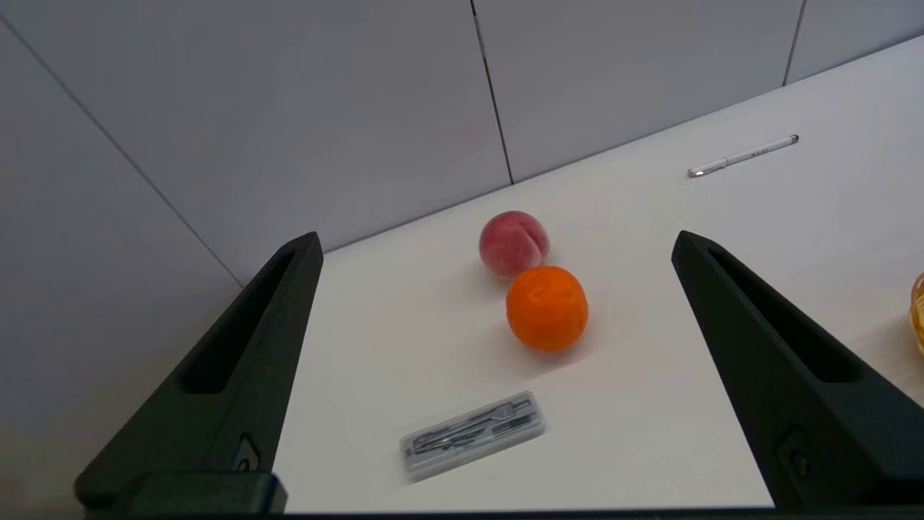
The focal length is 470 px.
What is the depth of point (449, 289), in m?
0.536
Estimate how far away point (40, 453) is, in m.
0.761
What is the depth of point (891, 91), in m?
0.580
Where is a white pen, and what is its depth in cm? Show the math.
Pixel: (744, 156)
Opposite edges: (687, 175), (799, 138)
Size in pixels = √((799 − 687)² + (175 − 138)²) = 118 px
True size ≈ 14.5 cm
Depth = focal length × true size / size in pixels = 470 × 14.5 / 118 = 57.8 cm
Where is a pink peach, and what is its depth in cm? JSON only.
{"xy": [514, 242], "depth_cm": 47.3}
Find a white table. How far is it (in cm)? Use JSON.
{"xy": [650, 405], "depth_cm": 38.9}
